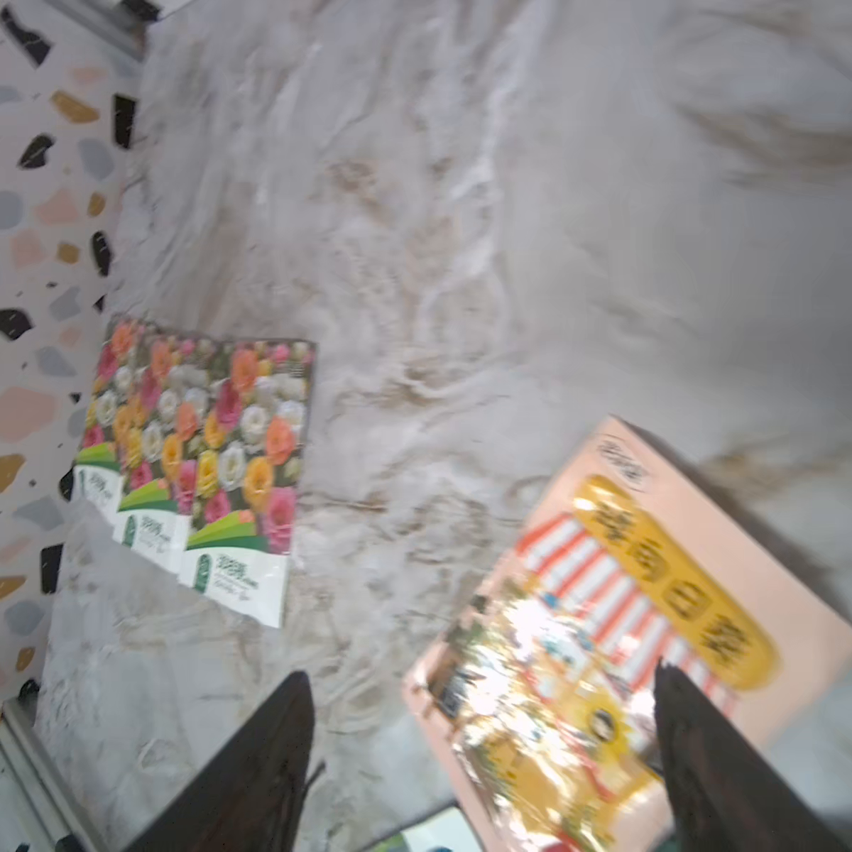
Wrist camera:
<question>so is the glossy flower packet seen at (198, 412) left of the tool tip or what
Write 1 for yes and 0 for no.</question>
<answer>1</answer>
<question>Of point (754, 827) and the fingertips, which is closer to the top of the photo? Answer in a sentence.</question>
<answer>The fingertips are nearer the top of the photo than point (754, 827).</answer>
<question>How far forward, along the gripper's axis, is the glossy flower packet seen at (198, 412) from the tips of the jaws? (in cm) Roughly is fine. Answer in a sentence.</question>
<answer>The approach depth from the fingertips to the glossy flower packet seen at (198, 412) is about 27 cm.</answer>
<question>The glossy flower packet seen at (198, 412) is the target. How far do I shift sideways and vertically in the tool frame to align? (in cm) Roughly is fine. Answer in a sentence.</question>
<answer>To line the gripper up with the glossy flower packet seen at (198, 412) in its own frame, it should move 23 cm left and 7 cm down.</answer>
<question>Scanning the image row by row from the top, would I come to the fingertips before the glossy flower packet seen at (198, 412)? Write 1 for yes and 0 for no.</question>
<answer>0.</answer>
